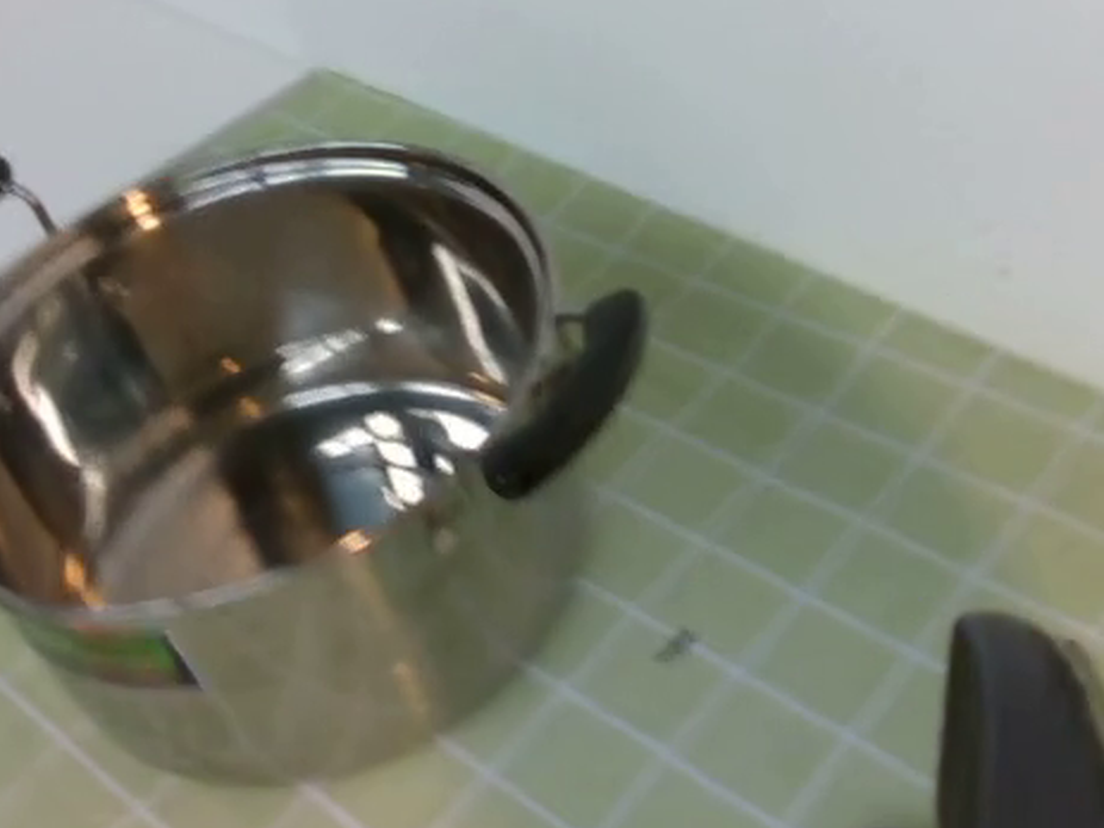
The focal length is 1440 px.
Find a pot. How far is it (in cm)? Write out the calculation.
Pixel: (246, 440)
Edges: (252, 158), (274, 781)
Apparent size = √((274 - 252)² + (781 - 158)²) = 623 px
Physical size ≈ 23.7 cm
Distance from the camera = focal length × physical size / apparent size = 1440 × 23.7 / 623 = 54.8 cm
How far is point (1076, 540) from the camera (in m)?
0.564
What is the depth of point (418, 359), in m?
0.616
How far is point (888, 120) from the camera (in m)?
0.601
